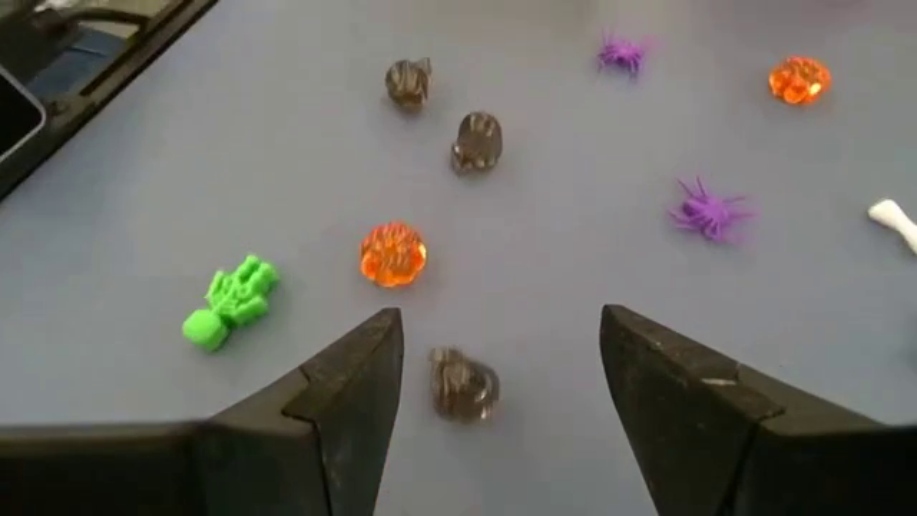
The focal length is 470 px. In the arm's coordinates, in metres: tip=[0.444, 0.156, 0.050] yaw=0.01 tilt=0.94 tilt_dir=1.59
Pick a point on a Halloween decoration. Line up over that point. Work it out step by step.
Halloween decoration: at (393, 254)
Where the gripper would land: (493, 389)
Gap right in the image ≈ -0.034 m
Gap up in the image ≈ 0.047 m
Image right, in the arm's axes = (cos(yaw), sin(yaw)) = (cos(0.01), sin(0.01)) = (1.000, 0.010)
Image up, in the arm's axes = (-sin(yaw), cos(yaw)) = (-0.010, 1.000)
Move = gap right × image right + gap up × image up = -0.034 × (1.000, 0.010) + 0.047 × (-0.010, 1.000) = (-0.034, 0.047) m
Target = tip + move = (0.444, 0.156) + (-0.034, 0.047) = (0.410, 0.203) m
Distance to move = √((-0.034)² + 0.047²) = 0.058 m
Already lined up (within 0.02 m)? 0.058 ≥ 0.02, so no
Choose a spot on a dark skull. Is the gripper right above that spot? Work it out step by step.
Dark skull: at (464, 386)
Where the gripper would land: (493, 389)
Gap right in the image ≈ -0.009 m
Gap up in the image ≈ 0.000 m
Image right, in the arm's axes = (cos(yaw), sin(yaw)) = (cos(0.01), sin(0.01)) = (1.000, 0.010)
Image up, in the arm's axes = (-sin(yaw), cos(yaw)) = (-0.010, 1.000)
Move = gap right × image right + gap up × image up = -0.009 × (1.000, 0.010) + 0.000 × (-0.010, 1.000) = (-0.009, 0.000) m
Target = tip + move = (0.444, 0.156) + (-0.009, 0.000) = (0.435, 0.156) m
Distance to move = √((-0.009)² + 0.000²) = 0.009 m
Lined up (within 0.02 m)? 0.009 < 0.02, so yes
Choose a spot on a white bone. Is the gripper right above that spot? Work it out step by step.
White bone: at (893, 217)
Where the gripper would land: (493, 389)
Gap right in the image ≈ 0.157 m
Gap up in the image ≈ 0.066 m
Image right, in the arm's axes = (cos(yaw), sin(yaw)) = (cos(0.01), sin(0.01)) = (1.000, 0.010)
Image up, in the arm's axes = (-sin(yaw), cos(yaw)) = (-0.010, 1.000)
Move = gap right × image right + gap up × image up = 0.157 × (1.000, 0.010) + 0.066 × (-0.010, 1.000) = (0.156, 0.068) m
Target = tip + move = (0.444, 0.156) + (0.156, 0.068) = (0.600, 0.224) m
Distance to move = √(0.156² + 0.068²) = 0.170 m
Lined up (within 0.02 m)? 0.170 ≥ 0.02, so no
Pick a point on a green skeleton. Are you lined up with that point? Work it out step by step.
Green skeleton: at (229, 303)
Where the gripper would land: (493, 389)
Gap right in the image ≈ -0.087 m
Gap up in the image ≈ 0.028 m
Image right, in the arm's axes = (cos(yaw), sin(yaw)) = (cos(0.01), sin(0.01)) = (1.000, 0.010)
Image up, in the arm's axes = (-sin(yaw), cos(yaw)) = (-0.010, 1.000)
Move = gap right × image right + gap up × image up = -0.087 × (1.000, 0.010) + 0.028 × (-0.010, 1.000) = (-0.087, 0.027) m
Target = tip + move = (0.444, 0.156) + (-0.087, 0.027) = (0.357, 0.183) m
Distance to move = √((-0.087)² + 0.027²) = 0.091 m
Lined up (within 0.02 m)? 0.091 ≥ 0.02, so no
